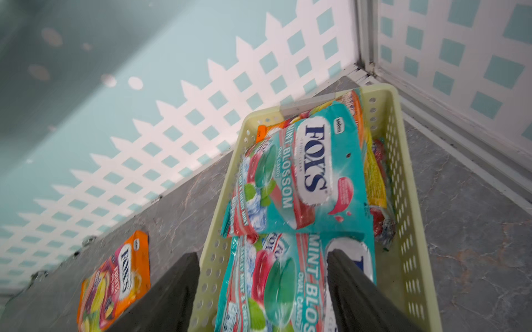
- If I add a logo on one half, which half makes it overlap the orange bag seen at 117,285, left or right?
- left
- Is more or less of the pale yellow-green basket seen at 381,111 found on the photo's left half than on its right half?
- less
